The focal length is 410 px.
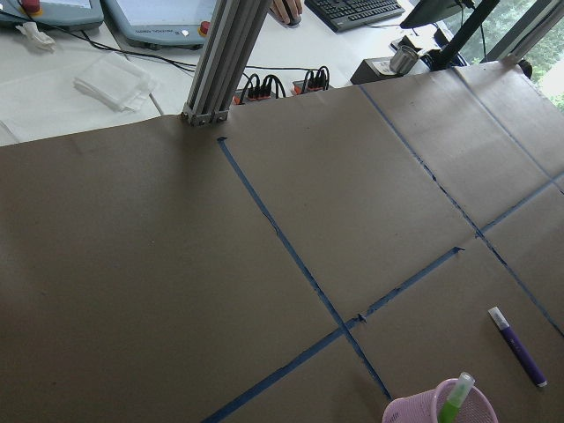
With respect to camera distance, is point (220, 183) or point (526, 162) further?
point (526, 162)

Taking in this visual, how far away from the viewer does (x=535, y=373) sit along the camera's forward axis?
0.633m

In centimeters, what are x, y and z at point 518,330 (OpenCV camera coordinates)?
(39.6, 19.5, 68.5)

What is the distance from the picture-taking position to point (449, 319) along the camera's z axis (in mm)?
636

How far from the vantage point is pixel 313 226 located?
0.627 metres

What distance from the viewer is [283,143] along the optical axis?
0.700 meters

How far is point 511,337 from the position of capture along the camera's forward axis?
2.143 ft

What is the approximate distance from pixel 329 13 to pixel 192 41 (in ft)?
1.729

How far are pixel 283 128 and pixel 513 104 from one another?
829mm

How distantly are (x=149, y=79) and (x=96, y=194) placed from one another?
1.169ft

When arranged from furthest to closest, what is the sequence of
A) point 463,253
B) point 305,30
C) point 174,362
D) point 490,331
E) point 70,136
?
1. point 305,30
2. point 463,253
3. point 490,331
4. point 70,136
5. point 174,362

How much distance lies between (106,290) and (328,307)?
28.1cm

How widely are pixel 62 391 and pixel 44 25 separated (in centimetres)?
65.9

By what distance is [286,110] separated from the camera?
0.753 meters

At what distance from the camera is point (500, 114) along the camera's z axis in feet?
3.656

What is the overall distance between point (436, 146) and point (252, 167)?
0.464 meters

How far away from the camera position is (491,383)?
60.1 centimetres

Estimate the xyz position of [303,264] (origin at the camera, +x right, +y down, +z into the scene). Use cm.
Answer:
(3.0, 7.2, 58.1)

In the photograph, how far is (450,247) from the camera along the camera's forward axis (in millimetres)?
730

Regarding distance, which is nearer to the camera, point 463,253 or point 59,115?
point 59,115

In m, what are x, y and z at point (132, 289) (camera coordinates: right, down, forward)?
(-0.171, 0.086, 0.468)

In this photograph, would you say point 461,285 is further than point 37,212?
Yes

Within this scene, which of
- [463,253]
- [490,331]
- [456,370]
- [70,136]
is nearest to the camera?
[70,136]
